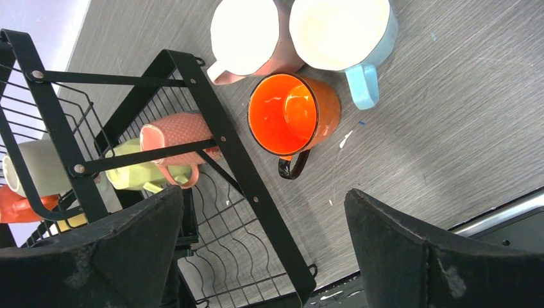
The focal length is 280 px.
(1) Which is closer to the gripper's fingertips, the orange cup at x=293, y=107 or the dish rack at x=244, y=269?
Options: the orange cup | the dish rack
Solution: the orange cup
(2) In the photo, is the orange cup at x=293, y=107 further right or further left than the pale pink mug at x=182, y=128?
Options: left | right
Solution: right
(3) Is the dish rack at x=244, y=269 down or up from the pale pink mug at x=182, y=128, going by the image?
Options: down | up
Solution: down
